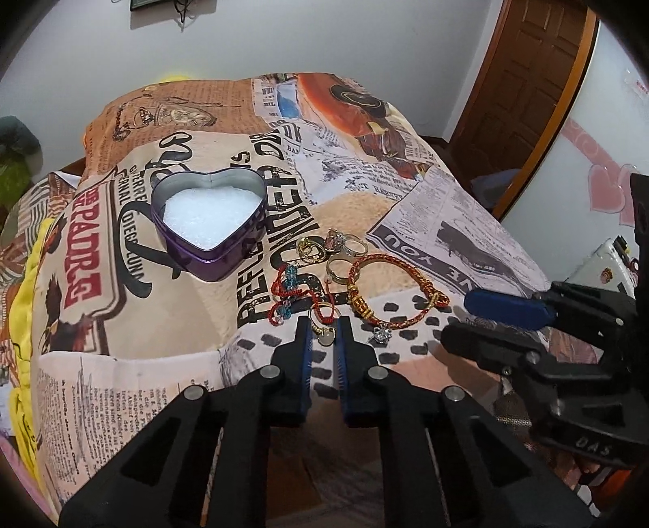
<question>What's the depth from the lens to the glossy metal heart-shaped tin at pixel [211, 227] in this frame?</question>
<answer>About 6.9 in from the camera.</answer>
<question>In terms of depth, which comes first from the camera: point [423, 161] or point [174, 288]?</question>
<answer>Point [174, 288] sits closer.</answer>
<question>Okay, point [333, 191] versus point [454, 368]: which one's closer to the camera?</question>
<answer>Point [454, 368].</answer>
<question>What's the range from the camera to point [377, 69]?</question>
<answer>The depth is 47.4 in.</answer>
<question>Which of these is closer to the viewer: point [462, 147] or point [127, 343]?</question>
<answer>Point [127, 343] is the nearer one.</answer>
